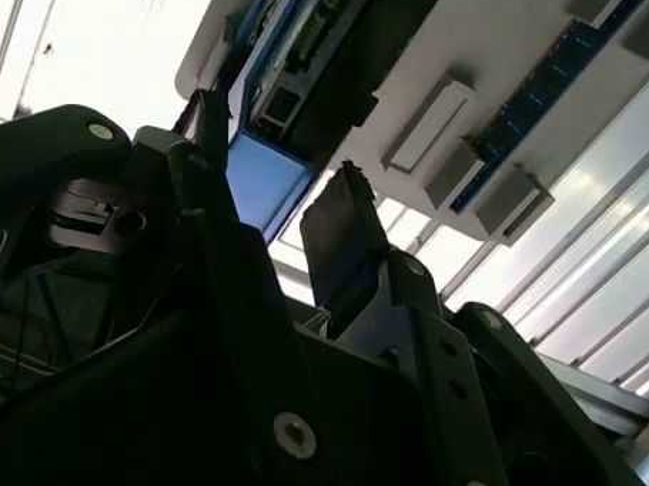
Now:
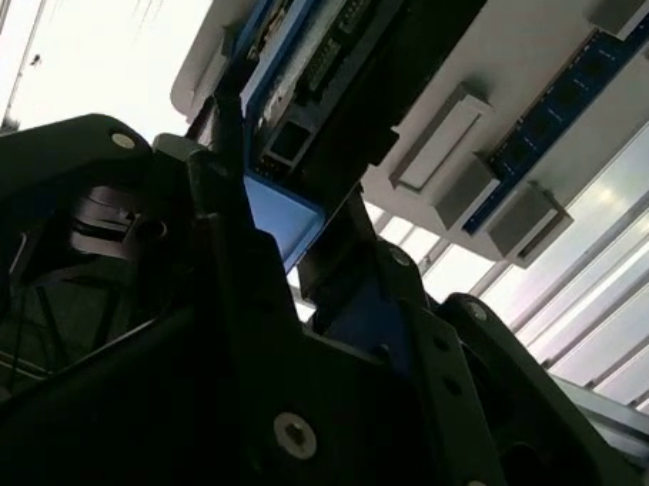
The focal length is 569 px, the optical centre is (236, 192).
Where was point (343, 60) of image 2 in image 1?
[327, 32]
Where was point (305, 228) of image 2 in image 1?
[295, 182]
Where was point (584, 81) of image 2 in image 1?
[562, 68]
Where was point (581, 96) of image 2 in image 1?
[559, 81]
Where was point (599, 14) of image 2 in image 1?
[575, 5]
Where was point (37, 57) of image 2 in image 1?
[49, 46]
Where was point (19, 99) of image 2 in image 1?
[31, 86]
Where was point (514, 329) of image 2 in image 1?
[502, 309]
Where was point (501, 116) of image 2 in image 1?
[486, 101]
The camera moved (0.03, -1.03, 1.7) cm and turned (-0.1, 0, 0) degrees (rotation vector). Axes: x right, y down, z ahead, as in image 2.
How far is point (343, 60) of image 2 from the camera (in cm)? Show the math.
Same point in image 1: (327, 32)
Lens distortion: small
Corrected for the turn = (327, 32) rotated by (0.1, 0, 0) degrees = (327, 31)
Disparity in y = 31 - 60 = -29 px
Pixels from centre = 31 - 192 = -161 px
Depth = (focal length · move down - pixels from centre · move ahead) / disparity = (569 · (-1.03) - (-161) · 1.7) / (-29) = (-586.07 - (-273.7)) / (-29) = -312.37 / (-29) = 10.8 cm
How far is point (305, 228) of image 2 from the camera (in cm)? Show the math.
Same point in image 1: (295, 182)
Lens distortion: small
Corrected for the turn = (295, 182) rotated by (0.1, 0, 0) degrees = (295, 181)
Disparity in y = 181 - 228 = -47 px
Pixels from centre = 181 - 192 = -11 px
Depth = (focal length · move down - pixels from centre · move ahead) / disparity = (569 · (-1.03) - (-11) · 1.7) / (-47) = (-586.07 - (-18.7)) / (-47) = -567.37 / (-47) = 12.1 cm
